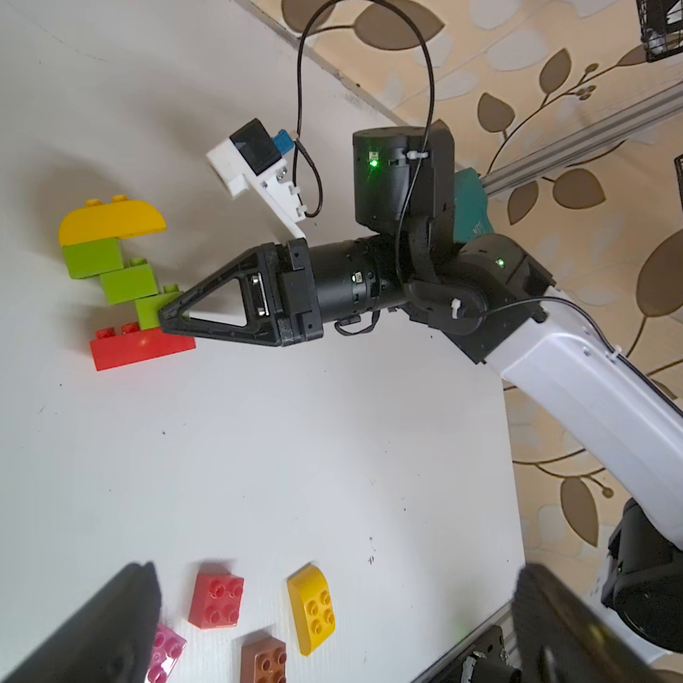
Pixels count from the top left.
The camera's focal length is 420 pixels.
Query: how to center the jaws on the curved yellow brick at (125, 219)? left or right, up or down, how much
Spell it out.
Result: left by fifteen centimetres, up by three centimetres
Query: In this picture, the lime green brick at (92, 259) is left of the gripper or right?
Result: left
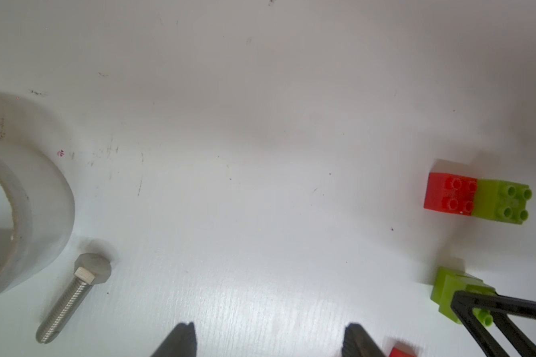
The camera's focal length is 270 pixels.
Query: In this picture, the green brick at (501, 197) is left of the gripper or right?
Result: right
